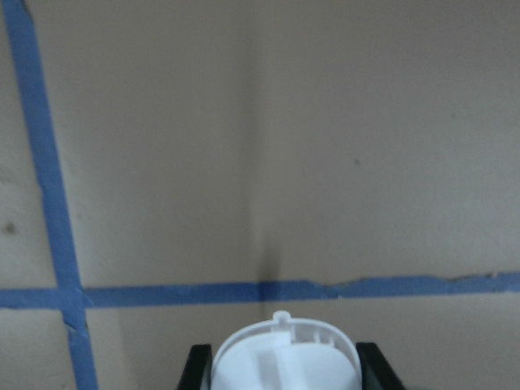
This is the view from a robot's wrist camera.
From the fingertips, the distance to the mouse at [281, 377] comes to 23 millimetres.
